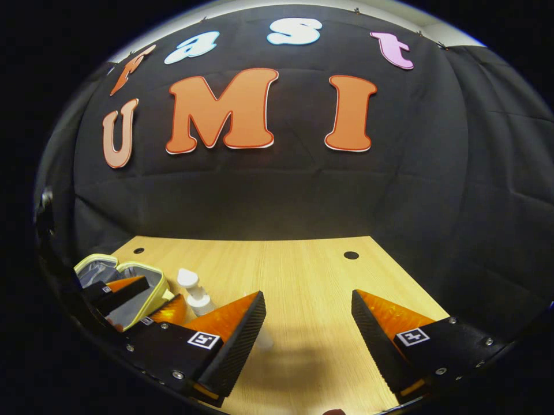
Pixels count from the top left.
When you look at this picture and think about how far things are from the camera, which would you say is nearer, point (309,293) or point (337,183)?
A: point (309,293)
B: point (337,183)
-> A: point (309,293)
Compute the depth of point (250,116) in camera coordinates.
A: 6.0 inches
B: 10.6 inches
C: 18.9 inches
-> C: 18.9 inches
Which of point (230,226) and point (294,319) is the camera farther from?
A: point (230,226)
B: point (294,319)
-> A: point (230,226)
how far apart point (250,116) and point (230,226)
A: 11.3 inches
B: 16.9 inches
C: 7.6 inches
D: 5.1 inches
-> B: 16.9 inches
What is the distance between the camera and point (455,181)?
A: 204.6 inches
B: 93.0 inches
C: 42.3 inches
D: 19.2 inches
-> D: 19.2 inches
I'd like the distance from the camera to point (246,227).
A: 49.7 inches
B: 26.4 inches
C: 14.0 inches
-> B: 26.4 inches
